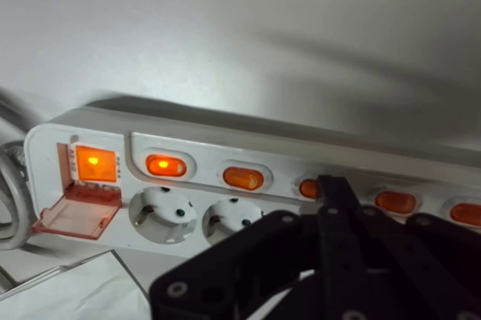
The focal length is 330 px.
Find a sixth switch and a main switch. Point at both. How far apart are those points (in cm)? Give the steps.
Sixth switch: at (165, 165), depth: about 17.7 cm
Main switch: at (96, 163), depth: about 18.0 cm
Difference across the image: about 3.9 cm
Depth difference = 18.0 - 17.7 = 0.3 cm
Total distance = sqrt(difference across the image^2 + depth difference^2) = sqrt(3.9^2 + 0.3^2) = 3.9 cm
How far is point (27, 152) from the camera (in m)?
0.174
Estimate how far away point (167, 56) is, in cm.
18.9
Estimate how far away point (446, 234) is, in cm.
11.3
